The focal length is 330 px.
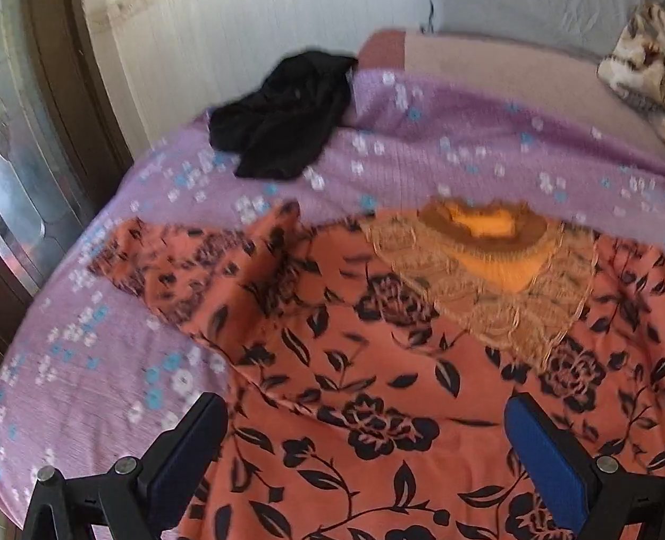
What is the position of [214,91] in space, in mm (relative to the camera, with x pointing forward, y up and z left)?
(847, 550, 369)

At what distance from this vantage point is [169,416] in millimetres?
238

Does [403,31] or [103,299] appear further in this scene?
[403,31]

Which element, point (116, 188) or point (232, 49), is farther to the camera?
point (116, 188)

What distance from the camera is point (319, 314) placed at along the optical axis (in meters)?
0.29

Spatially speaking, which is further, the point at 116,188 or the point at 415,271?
the point at 116,188

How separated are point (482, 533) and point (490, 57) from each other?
70.8 centimetres

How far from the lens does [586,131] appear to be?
0.40m

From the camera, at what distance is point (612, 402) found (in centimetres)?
16.1

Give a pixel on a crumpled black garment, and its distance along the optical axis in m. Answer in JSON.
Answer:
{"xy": [286, 112], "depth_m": 0.620}

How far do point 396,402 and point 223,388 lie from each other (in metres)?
0.14

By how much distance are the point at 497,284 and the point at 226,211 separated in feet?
1.34

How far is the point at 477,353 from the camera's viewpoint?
22.8 centimetres

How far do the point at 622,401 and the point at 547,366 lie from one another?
0.240ft

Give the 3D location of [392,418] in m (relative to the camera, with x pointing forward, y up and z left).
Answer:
(0.203, -0.101, -0.040)

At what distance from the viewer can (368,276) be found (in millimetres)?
313

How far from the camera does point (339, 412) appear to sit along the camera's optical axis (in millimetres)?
215

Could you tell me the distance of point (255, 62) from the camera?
76.6 cm

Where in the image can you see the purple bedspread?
(73, 388)
